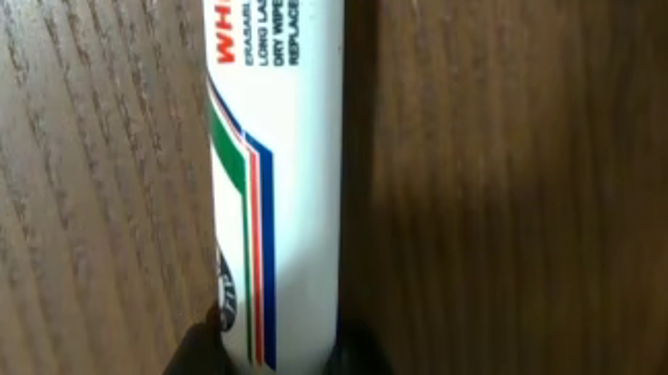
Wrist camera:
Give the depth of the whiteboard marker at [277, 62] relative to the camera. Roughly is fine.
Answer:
67mm
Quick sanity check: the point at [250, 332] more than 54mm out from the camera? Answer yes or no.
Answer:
Yes
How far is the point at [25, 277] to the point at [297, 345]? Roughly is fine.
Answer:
40mm
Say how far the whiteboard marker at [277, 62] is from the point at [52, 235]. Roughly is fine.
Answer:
43mm
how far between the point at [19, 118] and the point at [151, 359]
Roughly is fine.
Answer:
40mm
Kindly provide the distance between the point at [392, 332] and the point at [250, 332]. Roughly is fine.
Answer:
26mm
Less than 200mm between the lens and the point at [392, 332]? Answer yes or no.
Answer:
Yes
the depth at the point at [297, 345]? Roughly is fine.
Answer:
80mm
